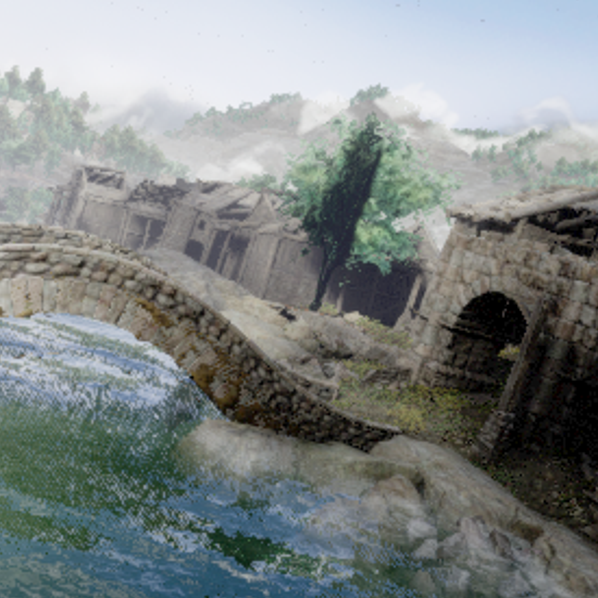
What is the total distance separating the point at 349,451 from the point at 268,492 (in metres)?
2.93

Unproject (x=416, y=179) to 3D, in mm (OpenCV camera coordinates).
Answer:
(6847, -7372, 43695)

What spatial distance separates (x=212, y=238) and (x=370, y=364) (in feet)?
101

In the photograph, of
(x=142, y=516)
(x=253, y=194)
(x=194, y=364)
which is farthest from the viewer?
(x=253, y=194)

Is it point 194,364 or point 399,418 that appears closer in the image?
point 194,364

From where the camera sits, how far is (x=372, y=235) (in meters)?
44.8

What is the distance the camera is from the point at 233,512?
16.7m

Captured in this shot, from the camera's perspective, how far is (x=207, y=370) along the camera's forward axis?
18809mm

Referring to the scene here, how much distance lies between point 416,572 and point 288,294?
3726 centimetres

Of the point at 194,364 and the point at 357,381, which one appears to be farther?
the point at 357,381

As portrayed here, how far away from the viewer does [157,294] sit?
1772cm

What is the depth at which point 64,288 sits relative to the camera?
16.5 m

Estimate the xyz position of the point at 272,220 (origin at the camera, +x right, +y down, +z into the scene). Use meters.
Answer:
(-2.26, -6.02, 53.04)

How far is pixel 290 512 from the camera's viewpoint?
17.4 m

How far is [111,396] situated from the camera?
73.2ft

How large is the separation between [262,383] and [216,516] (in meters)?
4.51

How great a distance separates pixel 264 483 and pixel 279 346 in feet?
43.0

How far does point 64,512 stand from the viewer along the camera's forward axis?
14.3m

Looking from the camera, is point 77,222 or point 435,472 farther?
point 77,222

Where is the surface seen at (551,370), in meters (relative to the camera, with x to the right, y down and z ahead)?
(7.63, 2.17, 23.35)

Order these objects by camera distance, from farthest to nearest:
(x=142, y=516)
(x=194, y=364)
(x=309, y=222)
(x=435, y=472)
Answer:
(x=309, y=222) > (x=435, y=472) > (x=194, y=364) > (x=142, y=516)

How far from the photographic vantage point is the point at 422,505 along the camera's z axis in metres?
18.3

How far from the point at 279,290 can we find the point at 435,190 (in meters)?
14.2
